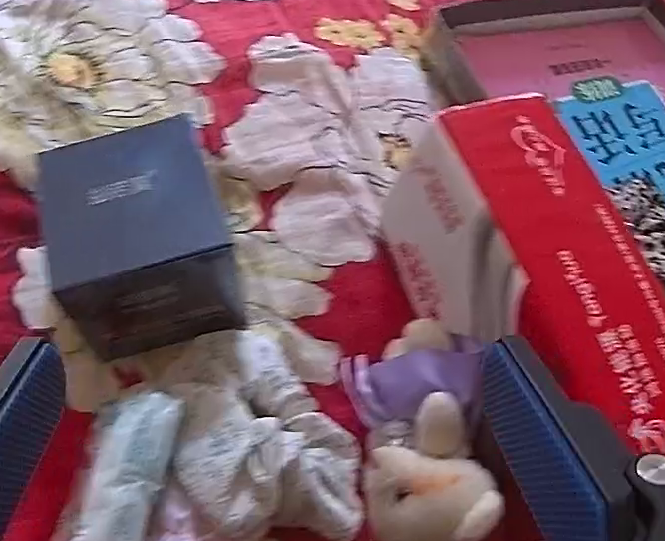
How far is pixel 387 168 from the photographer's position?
32.5cm

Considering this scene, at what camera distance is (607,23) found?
416 mm

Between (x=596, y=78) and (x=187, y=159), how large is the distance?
29.9 cm

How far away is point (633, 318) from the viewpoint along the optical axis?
21.6cm

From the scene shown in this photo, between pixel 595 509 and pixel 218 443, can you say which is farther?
pixel 218 443

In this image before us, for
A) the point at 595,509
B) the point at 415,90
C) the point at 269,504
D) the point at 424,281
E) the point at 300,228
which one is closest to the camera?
the point at 595,509

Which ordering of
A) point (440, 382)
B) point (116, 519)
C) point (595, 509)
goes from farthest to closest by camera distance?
point (440, 382)
point (116, 519)
point (595, 509)

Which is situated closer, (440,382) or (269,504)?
(269,504)

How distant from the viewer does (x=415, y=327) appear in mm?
255

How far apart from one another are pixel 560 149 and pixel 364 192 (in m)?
0.106

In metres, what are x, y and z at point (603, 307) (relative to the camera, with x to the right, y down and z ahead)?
(0.102, 0.017, 0.215)

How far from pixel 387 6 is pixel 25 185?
261 millimetres

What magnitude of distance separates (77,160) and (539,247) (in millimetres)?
190

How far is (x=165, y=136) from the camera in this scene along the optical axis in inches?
9.77

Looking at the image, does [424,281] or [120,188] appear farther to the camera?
[424,281]

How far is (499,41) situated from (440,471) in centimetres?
28.8

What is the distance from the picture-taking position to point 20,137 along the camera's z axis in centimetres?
29.6

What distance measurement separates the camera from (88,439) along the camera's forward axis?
249 mm

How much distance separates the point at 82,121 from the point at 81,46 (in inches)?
2.49

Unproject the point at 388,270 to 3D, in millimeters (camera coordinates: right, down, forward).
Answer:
(27, 0, 299)

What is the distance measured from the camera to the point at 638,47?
412 millimetres

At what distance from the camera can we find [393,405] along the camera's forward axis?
242 millimetres

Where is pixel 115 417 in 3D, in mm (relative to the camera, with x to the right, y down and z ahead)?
(-79, 56, 213)
